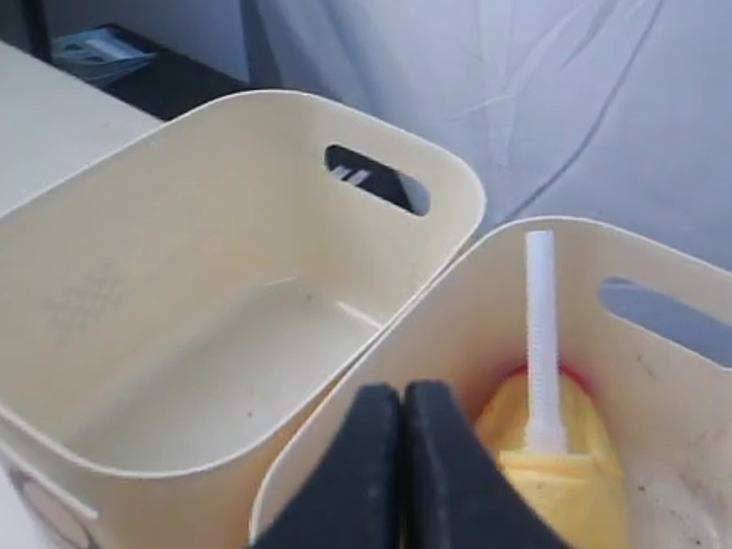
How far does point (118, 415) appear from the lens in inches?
18.58

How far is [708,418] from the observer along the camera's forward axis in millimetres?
411

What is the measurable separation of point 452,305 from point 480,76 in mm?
325

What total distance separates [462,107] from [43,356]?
0.40 metres

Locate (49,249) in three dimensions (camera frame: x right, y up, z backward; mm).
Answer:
(-154, 12, -404)

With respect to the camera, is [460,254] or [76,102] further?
[76,102]

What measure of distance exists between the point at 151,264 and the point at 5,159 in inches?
10.32

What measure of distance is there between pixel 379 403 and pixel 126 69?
1114 mm

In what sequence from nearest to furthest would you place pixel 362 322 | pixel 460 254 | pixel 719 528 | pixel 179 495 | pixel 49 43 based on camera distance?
pixel 179 495 → pixel 460 254 → pixel 719 528 → pixel 362 322 → pixel 49 43

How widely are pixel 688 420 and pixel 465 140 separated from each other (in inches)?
13.53

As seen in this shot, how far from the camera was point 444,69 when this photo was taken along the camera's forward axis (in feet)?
2.19

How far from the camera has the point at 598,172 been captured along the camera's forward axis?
61.3cm

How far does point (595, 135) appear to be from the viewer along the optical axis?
596 mm

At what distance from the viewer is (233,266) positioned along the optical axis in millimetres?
526

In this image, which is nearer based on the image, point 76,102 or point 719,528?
point 719,528

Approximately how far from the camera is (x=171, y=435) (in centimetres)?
46.5

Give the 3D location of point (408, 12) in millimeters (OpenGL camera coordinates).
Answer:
(35, 219, -664)

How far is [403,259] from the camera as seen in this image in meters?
0.49

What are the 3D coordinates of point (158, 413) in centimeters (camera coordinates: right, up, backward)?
(-11.8, -7.9, -47.4)

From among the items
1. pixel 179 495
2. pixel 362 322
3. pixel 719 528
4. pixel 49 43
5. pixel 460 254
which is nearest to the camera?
pixel 179 495

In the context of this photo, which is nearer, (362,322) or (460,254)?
(460,254)

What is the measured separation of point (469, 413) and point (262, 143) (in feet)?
0.66

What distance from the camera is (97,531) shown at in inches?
13.16
